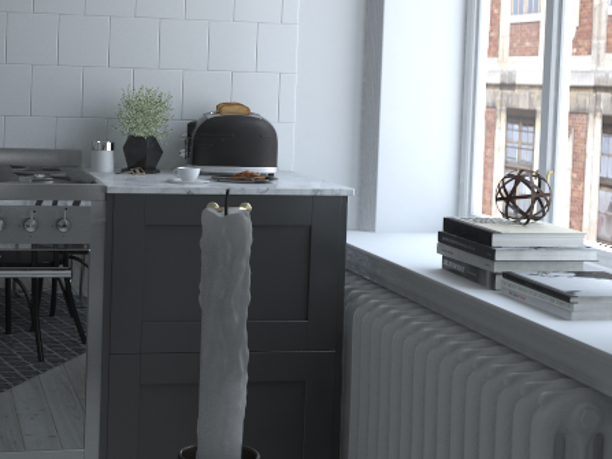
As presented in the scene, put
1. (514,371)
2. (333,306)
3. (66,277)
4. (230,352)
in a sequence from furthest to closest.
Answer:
(333,306), (66,277), (514,371), (230,352)

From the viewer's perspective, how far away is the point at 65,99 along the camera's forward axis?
389 centimetres

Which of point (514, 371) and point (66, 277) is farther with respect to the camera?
point (66, 277)

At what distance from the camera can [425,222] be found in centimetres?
423

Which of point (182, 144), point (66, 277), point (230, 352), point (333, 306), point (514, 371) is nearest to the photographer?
point (230, 352)

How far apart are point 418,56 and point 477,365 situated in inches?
61.8

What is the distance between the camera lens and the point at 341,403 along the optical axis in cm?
370

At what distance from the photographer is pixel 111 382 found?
135 inches

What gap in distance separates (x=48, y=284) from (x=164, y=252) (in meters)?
0.34

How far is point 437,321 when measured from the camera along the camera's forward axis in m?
3.24

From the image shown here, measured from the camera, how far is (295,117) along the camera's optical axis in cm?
413

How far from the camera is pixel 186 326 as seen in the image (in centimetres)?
347

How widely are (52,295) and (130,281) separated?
0.22 m

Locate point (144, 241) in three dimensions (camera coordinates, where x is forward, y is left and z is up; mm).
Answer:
(3414, 456, -35)

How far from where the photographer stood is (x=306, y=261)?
3.56 metres

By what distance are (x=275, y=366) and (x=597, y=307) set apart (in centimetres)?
111

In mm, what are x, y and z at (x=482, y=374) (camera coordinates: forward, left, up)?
(2851, -400, -329)

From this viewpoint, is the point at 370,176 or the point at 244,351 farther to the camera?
the point at 370,176

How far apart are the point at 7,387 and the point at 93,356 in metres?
0.25

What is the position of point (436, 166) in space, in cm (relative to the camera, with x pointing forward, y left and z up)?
(421, -44, 22)

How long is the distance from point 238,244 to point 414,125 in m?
3.57

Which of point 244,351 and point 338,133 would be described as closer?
point 244,351

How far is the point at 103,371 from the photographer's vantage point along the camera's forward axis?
3.42 meters
